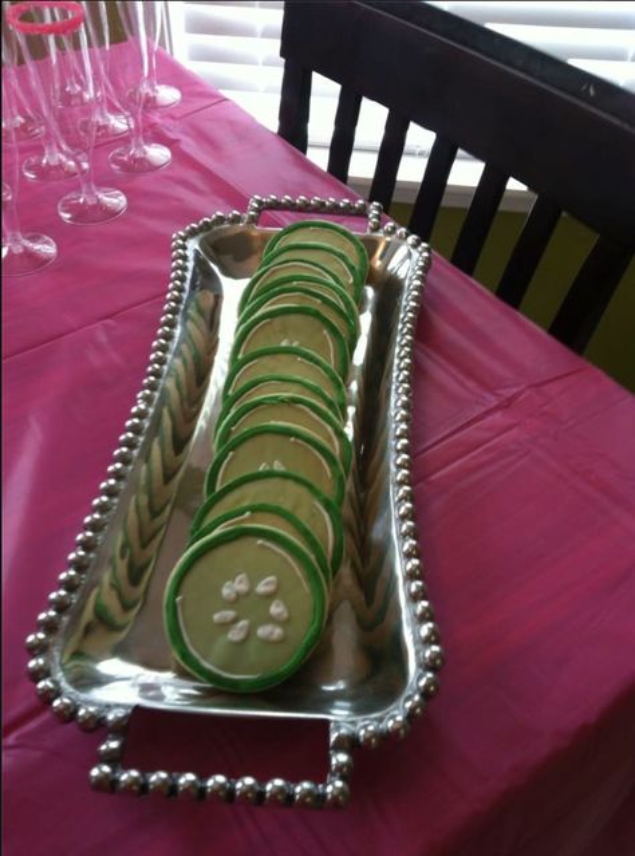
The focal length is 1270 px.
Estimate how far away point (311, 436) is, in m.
0.679
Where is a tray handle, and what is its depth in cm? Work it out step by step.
Location: (221, 782)
Edge pixels: (93, 769), (347, 785)
Size in pixels = sqrt((347 - 93)**2 + (785 - 769)**2) = 255 px
Real size ~ 11.3 cm
Depth = focal length * real size / size in pixels = 1270 * 11.3 / 255 = 56.3 cm
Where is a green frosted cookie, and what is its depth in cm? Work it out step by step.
Location: (244, 608)
Edge pixels: (200, 679), (288, 537)
Size in pixels = sqrt((288 - 200)**2 + (679 - 537)**2) = 167 px
Real size ~ 7.9 cm
Depth = focal length * real size / size in pixels = 1270 * 7.9 / 167 = 60.1 cm
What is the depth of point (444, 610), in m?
0.676
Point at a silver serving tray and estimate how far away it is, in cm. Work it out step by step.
Location: (166, 497)
Edge pixels: (193, 792), (316, 202)
Size in pixels = sqrt((316 - 193)**2 + (792 - 202)**2) = 603 px
Real size ~ 31.4 cm
Depth = focal length * real size / size in pixels = 1270 * 31.4 / 603 = 66.1 cm
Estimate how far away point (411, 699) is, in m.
0.596
